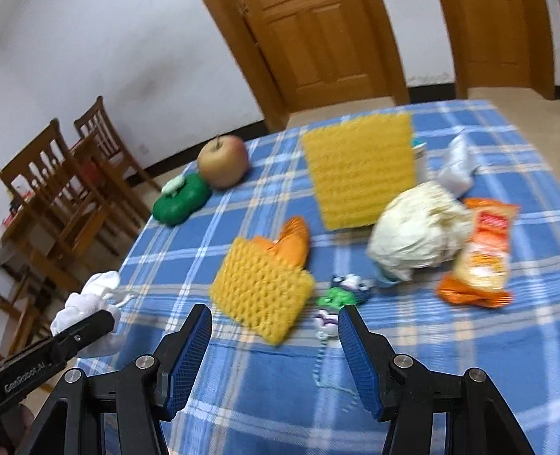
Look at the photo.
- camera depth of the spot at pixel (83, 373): 5.8 cm
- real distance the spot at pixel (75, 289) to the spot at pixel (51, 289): 108.5 cm
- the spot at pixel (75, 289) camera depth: 110.8 cm
